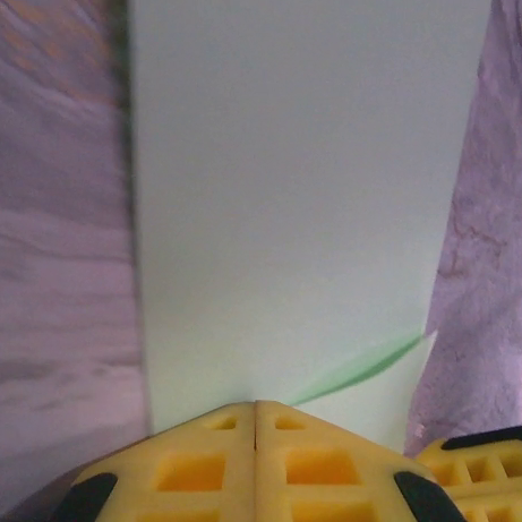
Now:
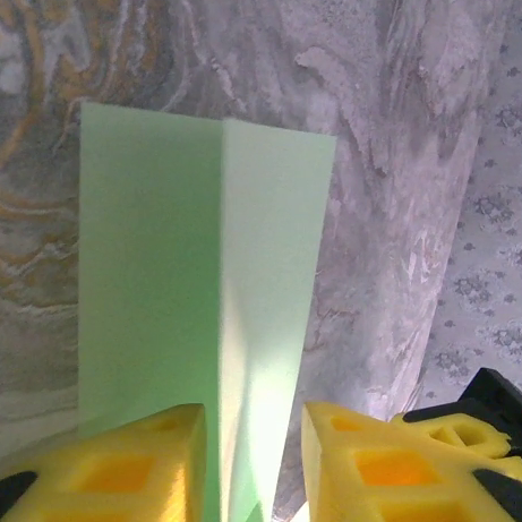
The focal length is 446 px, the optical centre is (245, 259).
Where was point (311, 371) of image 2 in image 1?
[449, 305]
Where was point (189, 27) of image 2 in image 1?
out of view
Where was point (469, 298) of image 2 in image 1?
out of view
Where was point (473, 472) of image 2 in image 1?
on the gripper
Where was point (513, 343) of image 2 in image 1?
out of view
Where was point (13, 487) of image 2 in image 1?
on the gripper
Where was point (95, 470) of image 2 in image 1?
on the gripper
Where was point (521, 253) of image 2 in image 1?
out of view
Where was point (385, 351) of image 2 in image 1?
out of view
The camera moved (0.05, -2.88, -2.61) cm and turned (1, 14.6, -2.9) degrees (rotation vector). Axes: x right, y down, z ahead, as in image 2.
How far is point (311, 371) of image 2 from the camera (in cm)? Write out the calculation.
Match in image 1: (449, 305)
Lens distortion: small
Without the rotation = (449, 305) rotated by (-1, -14.6, 2.9) degrees = (321, 316)
Disparity in y = 316 − 371 = -55 px
Pixels from centre = 316 − 259 = 57 px
Depth = (focal length × move down − pixels from centre × move ahead) ÷ disparity = (446 × (-2.88) − 57 × (-2.61)) ÷ (-55) = (-1284.48 − (-148.77)) ÷ (-55) = -1135.71 ÷ (-55) = 20.6 cm
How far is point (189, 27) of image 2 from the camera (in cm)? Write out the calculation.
Match in image 1: out of view, so can't triangulate
Depth by eye ≈ 8.8 cm
